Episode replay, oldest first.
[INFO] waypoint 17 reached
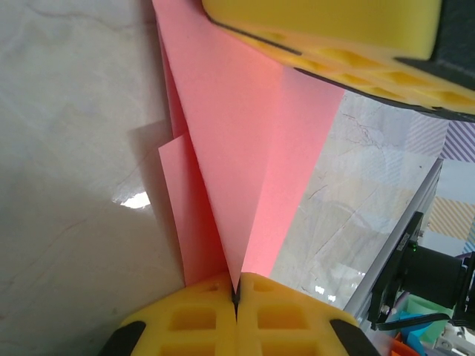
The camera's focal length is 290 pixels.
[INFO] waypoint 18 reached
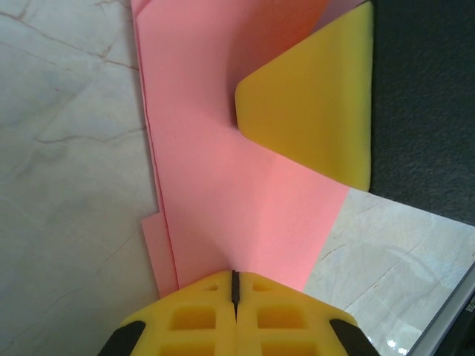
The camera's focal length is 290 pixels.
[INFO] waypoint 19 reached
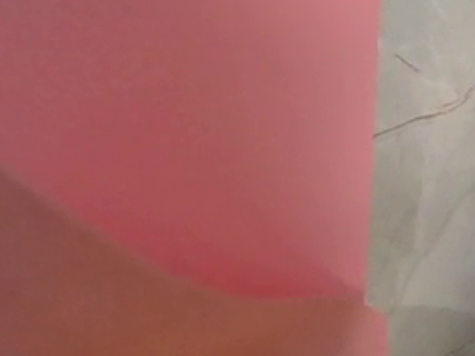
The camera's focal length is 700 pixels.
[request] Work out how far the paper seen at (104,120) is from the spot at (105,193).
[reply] 0.7cm.
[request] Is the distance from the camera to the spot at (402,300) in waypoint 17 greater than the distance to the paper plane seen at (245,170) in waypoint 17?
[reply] Yes.
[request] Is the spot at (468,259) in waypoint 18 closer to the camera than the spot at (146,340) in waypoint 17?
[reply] No.
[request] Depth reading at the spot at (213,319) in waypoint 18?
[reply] 7.1cm.
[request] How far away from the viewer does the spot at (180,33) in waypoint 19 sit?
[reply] 7.3cm.
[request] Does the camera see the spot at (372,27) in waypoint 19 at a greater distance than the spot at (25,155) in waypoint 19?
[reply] Yes.
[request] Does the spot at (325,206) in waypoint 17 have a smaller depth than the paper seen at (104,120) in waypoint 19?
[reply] No.
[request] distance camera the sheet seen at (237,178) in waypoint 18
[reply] 9.0cm.
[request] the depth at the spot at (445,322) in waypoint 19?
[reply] 12.8cm.
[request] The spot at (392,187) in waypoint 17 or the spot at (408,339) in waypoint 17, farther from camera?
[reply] The spot at (408,339) in waypoint 17.
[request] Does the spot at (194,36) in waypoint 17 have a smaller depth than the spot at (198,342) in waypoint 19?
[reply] Yes.
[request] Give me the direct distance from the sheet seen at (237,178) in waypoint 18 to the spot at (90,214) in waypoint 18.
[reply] 4.2cm.
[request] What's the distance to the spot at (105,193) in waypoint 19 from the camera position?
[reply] 7.2cm.
